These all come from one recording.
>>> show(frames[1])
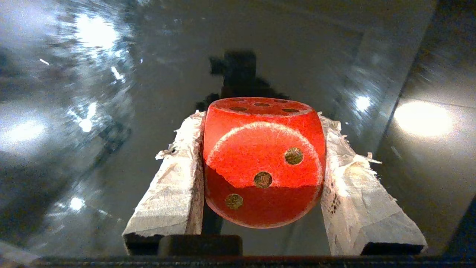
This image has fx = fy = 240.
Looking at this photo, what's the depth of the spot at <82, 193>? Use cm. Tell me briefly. It's roughly 20.1cm from the lens.
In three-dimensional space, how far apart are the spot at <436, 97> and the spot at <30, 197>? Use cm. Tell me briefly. It's about 34.0cm.
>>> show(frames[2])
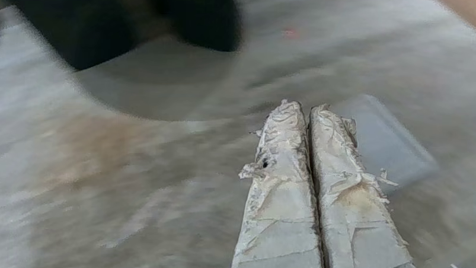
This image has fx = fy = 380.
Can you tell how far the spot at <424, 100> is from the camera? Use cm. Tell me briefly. Depth: 95.7cm.
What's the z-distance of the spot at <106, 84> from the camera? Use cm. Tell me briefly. Close to 122.9cm.
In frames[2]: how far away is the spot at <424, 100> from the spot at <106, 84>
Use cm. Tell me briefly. Approximately 93.7cm.
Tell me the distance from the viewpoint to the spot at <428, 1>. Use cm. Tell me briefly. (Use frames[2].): 125.9cm or so.
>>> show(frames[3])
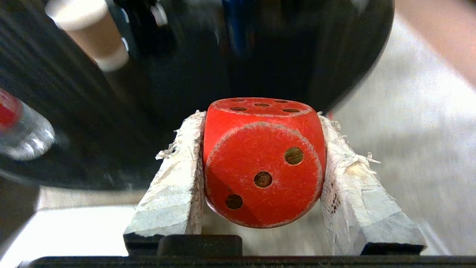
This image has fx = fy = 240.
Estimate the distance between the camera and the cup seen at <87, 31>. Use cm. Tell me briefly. Its depth is about 35.9cm.
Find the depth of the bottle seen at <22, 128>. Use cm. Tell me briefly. Its depth is about 31.0cm.
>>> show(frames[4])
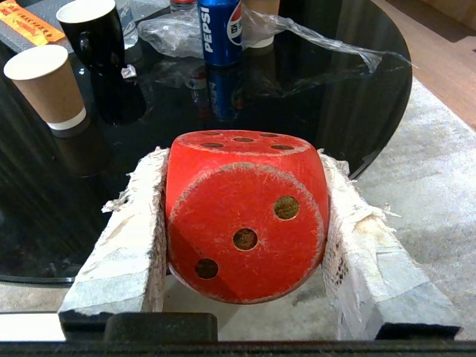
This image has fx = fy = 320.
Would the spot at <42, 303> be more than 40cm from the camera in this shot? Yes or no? Yes.
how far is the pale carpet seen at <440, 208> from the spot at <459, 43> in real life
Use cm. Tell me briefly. About 88.7cm.
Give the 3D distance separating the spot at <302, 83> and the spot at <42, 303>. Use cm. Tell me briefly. Roughly 74.5cm.
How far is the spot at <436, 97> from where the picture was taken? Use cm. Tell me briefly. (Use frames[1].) About 17.2cm from the camera.
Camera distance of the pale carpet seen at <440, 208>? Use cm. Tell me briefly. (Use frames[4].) About 85.8cm from the camera.
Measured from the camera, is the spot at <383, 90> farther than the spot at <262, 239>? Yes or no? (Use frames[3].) Yes.
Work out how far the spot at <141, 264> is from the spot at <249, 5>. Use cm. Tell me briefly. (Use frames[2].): About 98.7cm apart.
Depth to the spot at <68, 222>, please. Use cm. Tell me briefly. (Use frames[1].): That's 21.3cm.
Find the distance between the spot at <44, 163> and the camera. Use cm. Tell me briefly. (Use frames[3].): Depth: 33.8cm.
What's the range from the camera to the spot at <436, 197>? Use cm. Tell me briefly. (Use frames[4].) 87.8cm or so.
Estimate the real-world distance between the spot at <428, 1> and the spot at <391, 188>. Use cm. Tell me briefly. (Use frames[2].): Close to 80.1cm.
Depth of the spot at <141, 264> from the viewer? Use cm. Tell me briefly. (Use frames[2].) 80.0cm or so.
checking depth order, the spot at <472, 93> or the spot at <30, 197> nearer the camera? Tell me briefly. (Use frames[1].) The nearer one is the spot at <472, 93>.
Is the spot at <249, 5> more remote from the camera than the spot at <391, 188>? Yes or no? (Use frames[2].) Yes.
